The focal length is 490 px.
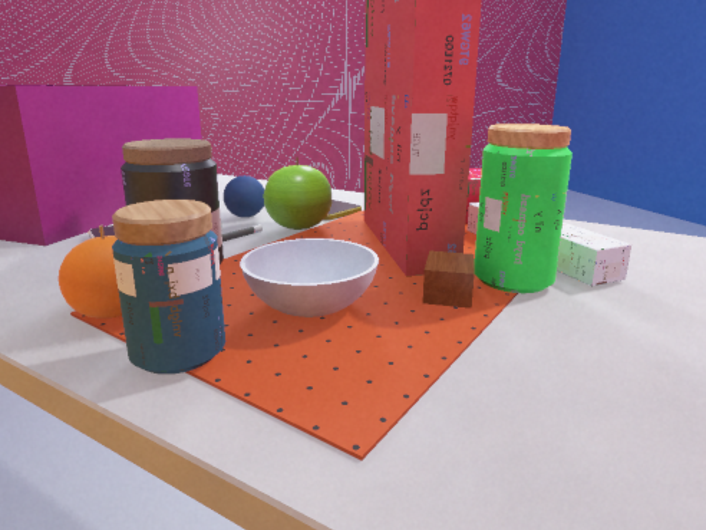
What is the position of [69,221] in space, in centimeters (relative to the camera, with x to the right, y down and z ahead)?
(-32.9, -5.1, 57.6)

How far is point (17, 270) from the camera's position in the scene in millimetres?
480

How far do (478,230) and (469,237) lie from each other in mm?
145

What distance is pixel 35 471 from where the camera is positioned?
4.143 ft

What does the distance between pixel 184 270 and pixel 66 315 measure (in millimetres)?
169

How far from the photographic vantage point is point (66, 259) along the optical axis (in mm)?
355

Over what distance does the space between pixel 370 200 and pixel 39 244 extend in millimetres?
377

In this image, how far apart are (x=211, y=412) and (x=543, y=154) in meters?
0.299

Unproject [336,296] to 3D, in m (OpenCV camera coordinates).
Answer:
(-0.011, 0.022, 0.351)

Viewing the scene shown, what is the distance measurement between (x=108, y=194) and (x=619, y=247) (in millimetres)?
584

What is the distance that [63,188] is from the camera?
0.562 metres

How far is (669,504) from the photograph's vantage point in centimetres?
21.7

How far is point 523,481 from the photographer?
23.0 centimetres

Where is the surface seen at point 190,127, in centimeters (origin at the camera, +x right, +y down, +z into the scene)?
(-25.2, -21.4, 75.6)

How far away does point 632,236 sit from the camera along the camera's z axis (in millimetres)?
593

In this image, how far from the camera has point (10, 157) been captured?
52.5 centimetres

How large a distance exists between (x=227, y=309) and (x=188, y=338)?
9.6 centimetres

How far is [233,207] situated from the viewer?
64.3cm
